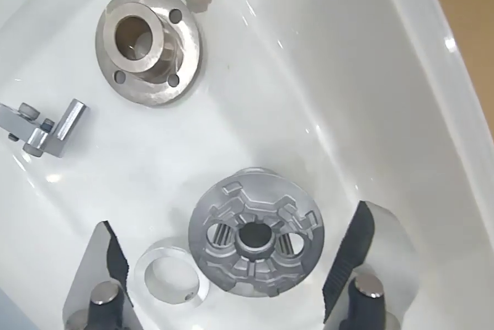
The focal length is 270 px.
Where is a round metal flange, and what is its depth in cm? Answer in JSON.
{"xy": [139, 17], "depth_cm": 12.9}
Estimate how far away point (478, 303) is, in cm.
18.9
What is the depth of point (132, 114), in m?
0.163
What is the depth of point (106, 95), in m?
0.161
